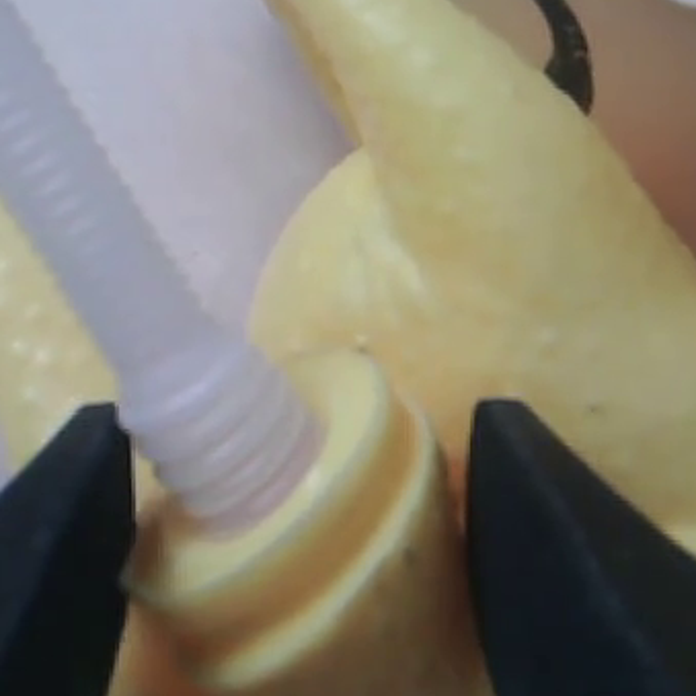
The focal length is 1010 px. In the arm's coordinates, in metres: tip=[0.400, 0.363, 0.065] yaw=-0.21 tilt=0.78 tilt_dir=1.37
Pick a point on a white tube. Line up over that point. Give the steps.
White tube: pixel (228, 438)
Going straight down, the gripper lands at: (296, 475)
Error right in the picture ≈ -0.007 m
Error up in the picture ≈ 0.000 m
Picture right, in the arm's axes = (cos(yaw), sin(yaw)) = (cos(-0.21), sin(-0.21)) = (0.978, -0.208)
Picture up, in the arm's axes = (-sin(yaw), cos(yaw)) = (0.208, 0.978)
Move = error right · picture right + error up · picture up = -0.007 · (0.978, -0.208) + 0.000 · (0.208, 0.978) = (-0.007, 0.001) m
New position = tip + move = (0.400, 0.363) + (-0.007, 0.001) = (0.393, 0.364) m
Distance to move = √((-0.007)² + 0.001²) = 0.007 m
Lined up to begin with (within 0.02 m)? 0.007 < 0.02, so yes
